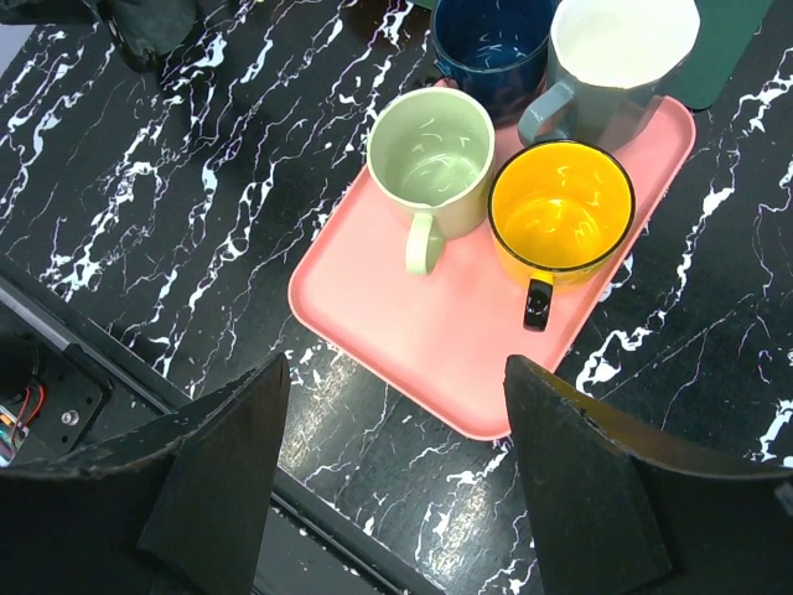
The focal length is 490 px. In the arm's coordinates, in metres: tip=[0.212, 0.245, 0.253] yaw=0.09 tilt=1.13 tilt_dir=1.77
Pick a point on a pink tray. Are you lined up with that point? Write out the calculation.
Pink tray: pixel (421, 348)
Spot straight below the gripper: (469, 400)
Error right in the image ~ -0.035 m
Error up in the image ~ 0.041 m
Image right, in the arm's axes = (cos(yaw), sin(yaw)) = (cos(0.09), sin(0.09)) = (0.996, 0.090)
Image up, in the arm's axes = (-sin(yaw), cos(yaw)) = (-0.090, 0.996)
Move = error right * image right + error up * image up = -0.035 * (0.996, 0.090) + 0.041 * (-0.090, 0.996) = (-0.039, 0.038) m
Goal = tip + move = (0.212, 0.245) + (-0.039, 0.038) = (0.173, 0.283) m
Length of the move = sqrt((-0.039)**2 + 0.038**2) = 0.054 m
Lined up (within 0.02 m)? 0.054 >= 0.02, so no
